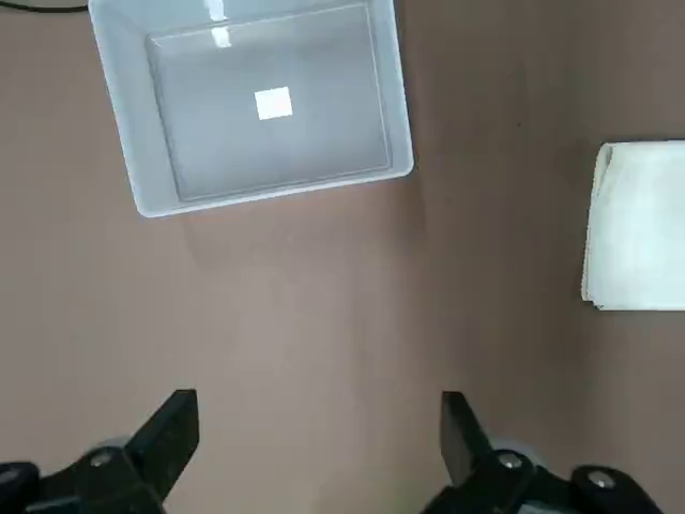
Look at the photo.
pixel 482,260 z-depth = 0.592 m
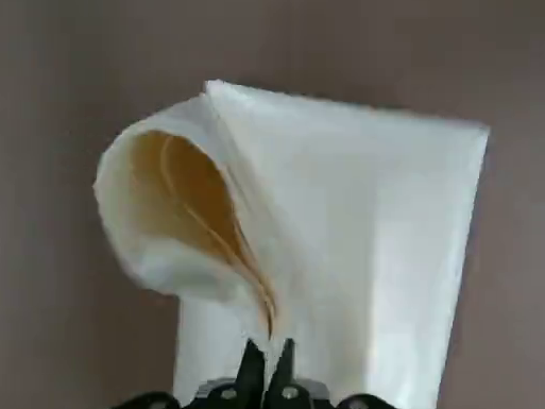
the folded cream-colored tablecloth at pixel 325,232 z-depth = 0.256 m
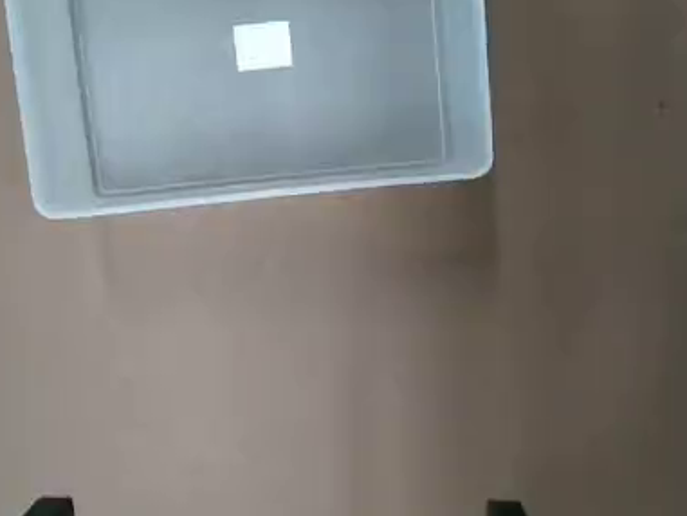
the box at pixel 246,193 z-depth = 0.497 m
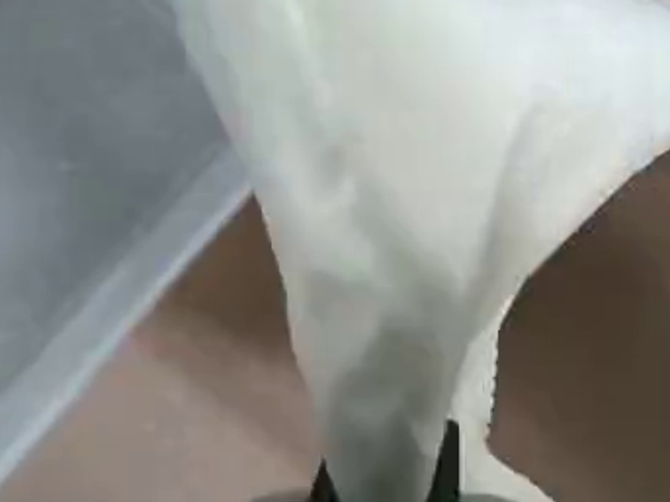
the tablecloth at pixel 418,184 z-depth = 0.138 m
